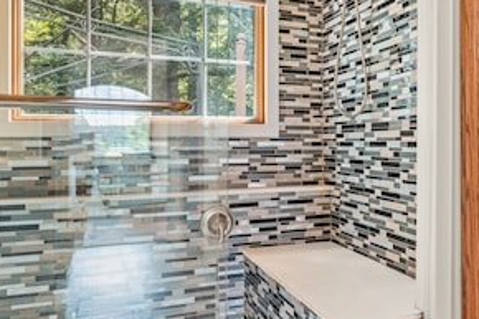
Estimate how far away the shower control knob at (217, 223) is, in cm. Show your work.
Opposite edges: (220, 204), (220, 242)
True size ~ 9.5 cm
Size in pixels = 242 - 204 = 38 px
Focal length ~ 500 px
Depth = focal length * true size / size in pixels = 500 * 9.5 / 38 = 125.0 cm
